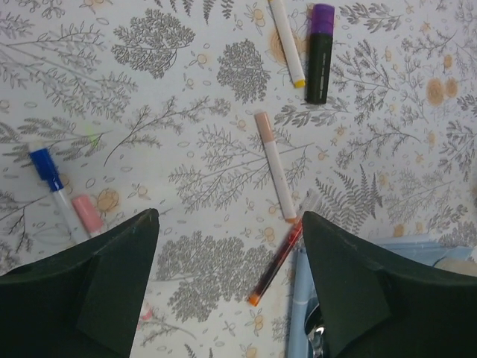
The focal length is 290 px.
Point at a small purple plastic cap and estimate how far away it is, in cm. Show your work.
Position in the image: (323, 13)
Edges: (311, 18), (333, 20)
Size in the image = sqrt((333 - 311)**2 + (20 - 18)**2) = 22 px
True size ~ 2.4 cm
Depth = focal length * true size / size in the image = 290 * 2.4 / 22 = 31.6 cm
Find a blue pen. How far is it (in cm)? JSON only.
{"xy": [40, 156], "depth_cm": 21.5}
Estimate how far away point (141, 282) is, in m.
0.124
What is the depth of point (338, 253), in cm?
9.9
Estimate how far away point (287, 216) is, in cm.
31.7
